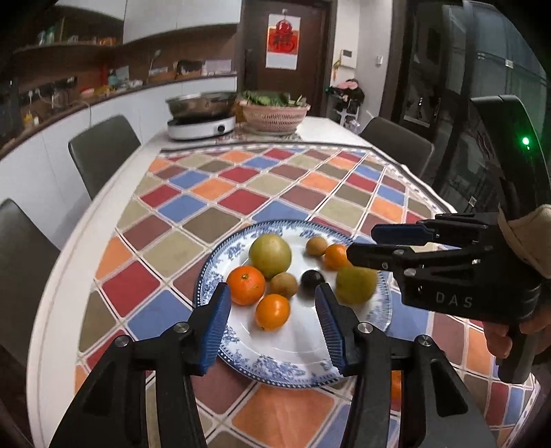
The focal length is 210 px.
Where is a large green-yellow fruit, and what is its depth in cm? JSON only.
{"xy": [268, 252], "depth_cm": 22.0}
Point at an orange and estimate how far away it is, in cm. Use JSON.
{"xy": [272, 312], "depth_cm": 18.1}
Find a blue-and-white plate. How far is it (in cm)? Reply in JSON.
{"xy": [288, 356], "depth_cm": 16.9}
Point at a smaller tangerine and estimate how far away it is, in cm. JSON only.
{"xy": [335, 258], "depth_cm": 23.7}
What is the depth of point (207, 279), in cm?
22.0
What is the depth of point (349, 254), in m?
0.160
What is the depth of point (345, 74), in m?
1.680
